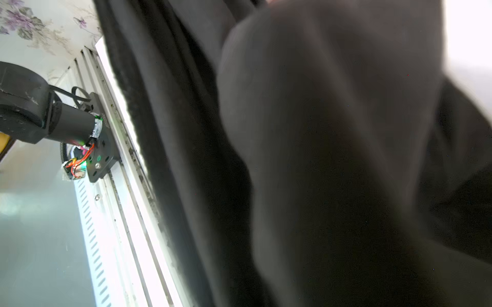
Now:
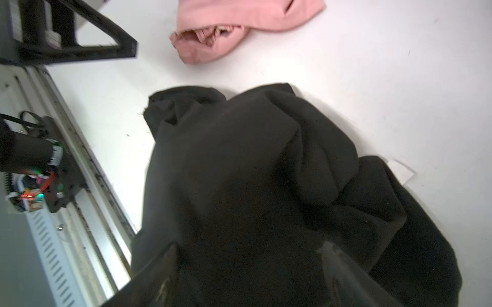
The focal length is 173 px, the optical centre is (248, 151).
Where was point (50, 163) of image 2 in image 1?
[92, 135]
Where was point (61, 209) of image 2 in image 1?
[99, 179]
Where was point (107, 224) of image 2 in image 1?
[135, 200]
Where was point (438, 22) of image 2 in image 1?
out of view
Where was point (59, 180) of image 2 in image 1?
[98, 152]
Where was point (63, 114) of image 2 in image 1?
[108, 92]
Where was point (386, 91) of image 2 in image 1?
out of view
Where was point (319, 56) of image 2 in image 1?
out of view
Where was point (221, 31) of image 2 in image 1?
out of view
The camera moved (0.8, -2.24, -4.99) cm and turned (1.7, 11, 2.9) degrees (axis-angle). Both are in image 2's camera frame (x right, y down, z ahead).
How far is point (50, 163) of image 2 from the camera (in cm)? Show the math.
Same point in image 1: (92, 135)
Lens distortion: small
Corrected for the turn = (92, 135) rotated by (-1.7, -11, -2.9) degrees = (18, 148)
Shift in x = 18 - 50 = -32 px
Pixels from centre = 18 - 248 = -230 px
Depth = (focal length * move right - pixels from centre * move ahead) / shift = (173 * 0.8 - (-230) * (-4.99)) / (-32) = (138.4 - 1147.7) / (-32) = -1009.3 / (-32) = 31.5 cm
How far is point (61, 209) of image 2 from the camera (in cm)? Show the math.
Same point in image 1: (99, 179)
Lens distortion: small
Corrected for the turn = (99, 179) rotated by (-1.7, -11, -2.9) degrees = (30, 201)
Shift in x = 30 - 61 = -31 px
Pixels from centre = 30 - 248 = -218 px
Depth = (focal length * move right - pixels from centre * move ahead) / shift = (173 * 0.8 - (-218) * (-4.99)) / (-31) = (138.4 - 1087.82) / (-31) = -949.42 / (-31) = 30.6 cm
